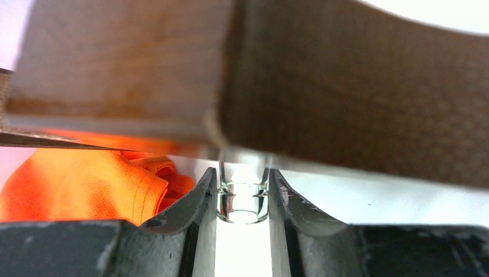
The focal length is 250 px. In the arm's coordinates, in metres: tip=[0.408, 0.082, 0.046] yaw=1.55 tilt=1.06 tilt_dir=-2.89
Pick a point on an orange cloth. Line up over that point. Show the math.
Orange cloth: pixel (72, 184)
Spot straight below the gripper: (264, 169)
Error right in the image ~ -0.112 m
Error up in the image ~ -0.009 m
Image right, in the arm's axes = (cos(yaw), sin(yaw)) = (cos(1.55), sin(1.55)) = (0.021, 1.000)
Image up, in the arm's axes = (-sin(yaw), cos(yaw)) = (-1.000, 0.021)
Move = error right * image right + error up * image up = -0.112 * (0.021, 1.000) + (-0.009) * (-1.000, 0.021) = (0.007, -0.112) m
Target = tip + move = (0.408, 0.082) + (0.007, -0.112) = (0.415, -0.030) m
Distance to move = sqrt(0.007**2 + (-0.112)**2) = 0.112 m
Lined up to begin with (within 0.02 m)? 0.112 >= 0.02, so no
